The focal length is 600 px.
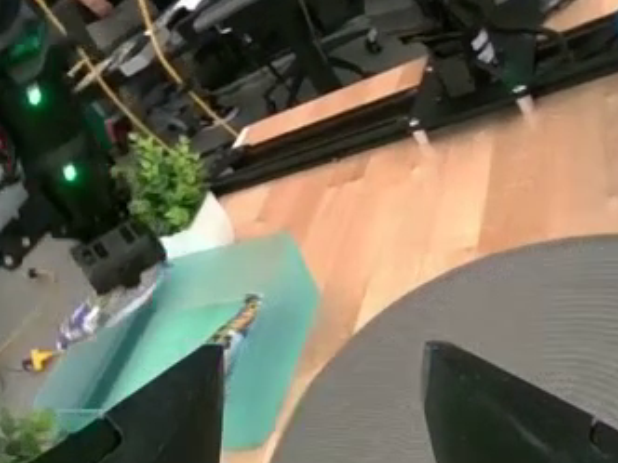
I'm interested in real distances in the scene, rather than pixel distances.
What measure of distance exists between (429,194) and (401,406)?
9.25 inches

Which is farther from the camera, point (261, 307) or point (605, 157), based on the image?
point (261, 307)

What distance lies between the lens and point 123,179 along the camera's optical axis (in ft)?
1.435

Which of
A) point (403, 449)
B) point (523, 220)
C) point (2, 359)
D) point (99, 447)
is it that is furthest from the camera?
point (2, 359)

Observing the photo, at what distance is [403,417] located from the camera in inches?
16.33

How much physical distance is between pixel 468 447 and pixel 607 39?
0.604 metres

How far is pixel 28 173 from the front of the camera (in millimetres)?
388

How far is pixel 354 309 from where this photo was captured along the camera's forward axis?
52.4 centimetres

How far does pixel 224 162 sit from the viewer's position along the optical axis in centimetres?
87.6

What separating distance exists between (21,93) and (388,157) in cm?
41.3

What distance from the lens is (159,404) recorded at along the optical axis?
7.7cm

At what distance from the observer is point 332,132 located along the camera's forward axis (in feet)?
2.498

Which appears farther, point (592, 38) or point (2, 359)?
point (2, 359)

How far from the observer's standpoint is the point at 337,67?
3.237 meters

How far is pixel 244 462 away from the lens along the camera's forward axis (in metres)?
0.461

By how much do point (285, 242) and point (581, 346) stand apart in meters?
0.252

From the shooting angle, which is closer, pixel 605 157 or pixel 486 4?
pixel 605 157

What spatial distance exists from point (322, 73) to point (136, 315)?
76.37 inches

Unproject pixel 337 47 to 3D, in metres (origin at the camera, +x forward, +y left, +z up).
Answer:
(3.436, -0.149, 1.018)

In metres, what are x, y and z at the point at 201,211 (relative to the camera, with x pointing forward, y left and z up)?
(0.669, 0.121, 0.022)

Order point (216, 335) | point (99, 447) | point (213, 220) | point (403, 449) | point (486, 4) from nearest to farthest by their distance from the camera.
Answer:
point (99, 447)
point (403, 449)
point (216, 335)
point (486, 4)
point (213, 220)

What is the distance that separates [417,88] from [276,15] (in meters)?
0.407

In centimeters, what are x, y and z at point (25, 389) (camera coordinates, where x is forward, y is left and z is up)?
(260.1, 129.8, -72.2)
